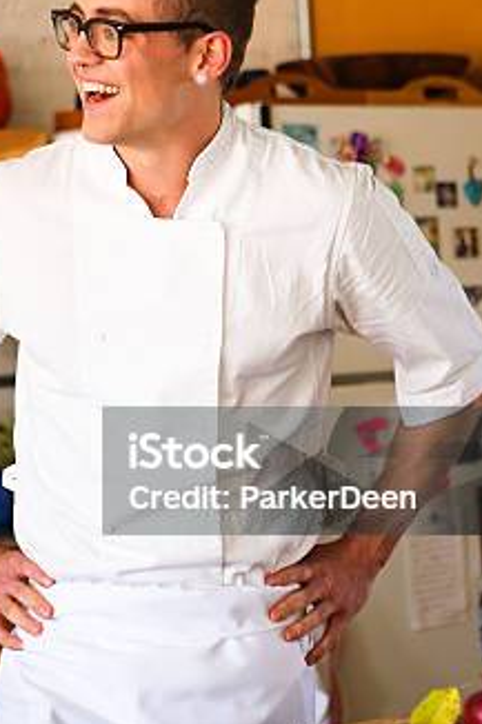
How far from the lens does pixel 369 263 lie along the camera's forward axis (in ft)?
8.27

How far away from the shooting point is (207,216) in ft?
8.24

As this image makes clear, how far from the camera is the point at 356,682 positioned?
13.5ft

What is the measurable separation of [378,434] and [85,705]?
182cm

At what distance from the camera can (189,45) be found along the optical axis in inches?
96.2

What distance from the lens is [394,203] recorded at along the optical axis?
2566 mm

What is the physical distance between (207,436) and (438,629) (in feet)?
6.13

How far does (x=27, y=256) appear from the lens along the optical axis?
2.54 meters

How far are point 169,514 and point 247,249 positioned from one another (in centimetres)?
35

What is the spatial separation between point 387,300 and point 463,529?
72.9 inches

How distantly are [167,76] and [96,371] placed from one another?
385 mm

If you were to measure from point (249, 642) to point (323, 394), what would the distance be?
0.34m

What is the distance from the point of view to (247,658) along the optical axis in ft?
8.08

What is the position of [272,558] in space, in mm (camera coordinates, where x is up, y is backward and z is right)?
(-247, -2481, 39)

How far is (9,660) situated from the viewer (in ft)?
8.41

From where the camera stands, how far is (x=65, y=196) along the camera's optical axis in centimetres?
255

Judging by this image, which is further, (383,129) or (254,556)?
(383,129)

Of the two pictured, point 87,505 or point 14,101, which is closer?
point 87,505

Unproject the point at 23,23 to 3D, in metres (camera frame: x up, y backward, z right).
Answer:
(0.80, -4.60, -0.52)

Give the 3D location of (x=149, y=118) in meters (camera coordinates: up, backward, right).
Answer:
(0.30, -2.44, -0.11)

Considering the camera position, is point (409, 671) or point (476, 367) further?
point (409, 671)
